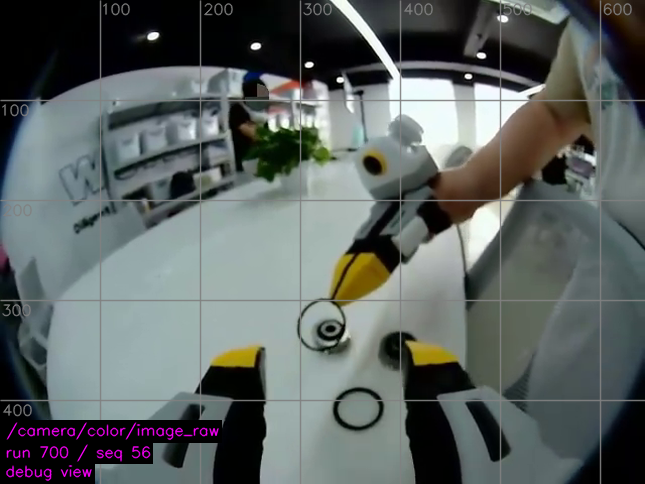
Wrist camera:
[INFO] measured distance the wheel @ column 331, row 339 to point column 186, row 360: 19 cm
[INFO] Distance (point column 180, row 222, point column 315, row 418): 93 cm
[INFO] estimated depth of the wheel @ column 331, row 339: 21 cm
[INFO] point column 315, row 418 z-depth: 15 cm
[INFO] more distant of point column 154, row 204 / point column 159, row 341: Point column 154, row 204
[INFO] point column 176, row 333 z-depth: 24 cm
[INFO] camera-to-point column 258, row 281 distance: 35 cm
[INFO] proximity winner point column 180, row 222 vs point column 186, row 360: Point column 186, row 360
